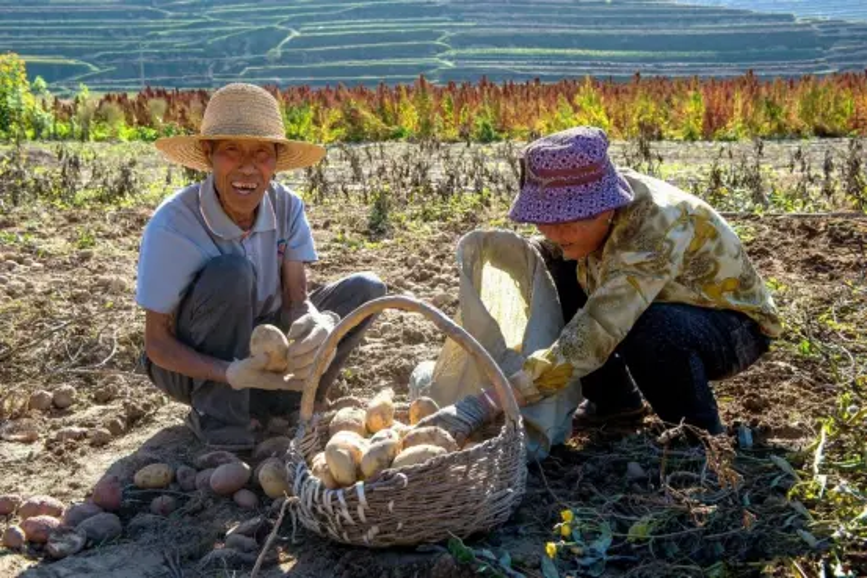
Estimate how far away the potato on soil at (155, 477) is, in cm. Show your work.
Opposite edges: (133, 476), (174, 475)
Physical size ≈ 12.1 cm
Size in the image = √((174 − 133)² + (476 − 475)²) = 41 px
Focal length ≈ 1070 px
Distance from the camera = focal length × physical size ÷ size in the image = 1070 × 12.1 ÷ 41 = 315.8 cm
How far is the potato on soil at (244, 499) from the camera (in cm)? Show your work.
Opposite edges: (232, 498), (258, 498)
Physical size ≈ 7.5 cm
Size in the image = 258 − 232 = 26 px
Distance from the camera = focal length × physical size ÷ size in the image = 1070 × 7.5 ÷ 26 = 308.7 cm
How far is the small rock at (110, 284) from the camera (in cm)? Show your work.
Opposite edges: (96, 283), (127, 283)
Physical size ≈ 14.8 cm
Size in the image = 127 − 96 = 31 px
Distance from the camera = focal length × physical size ÷ size in the image = 1070 × 14.8 ÷ 31 = 510.8 cm
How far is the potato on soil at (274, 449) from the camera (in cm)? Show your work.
Opposite edges: (254, 450), (289, 445)
Physical size ≈ 11.1 cm
Size in the image = √((289 − 254)² + (450 − 445)²) = 35 px
Distance from the camera = focal length × physical size ÷ size in the image = 1070 × 11.1 ÷ 35 = 339.3 cm
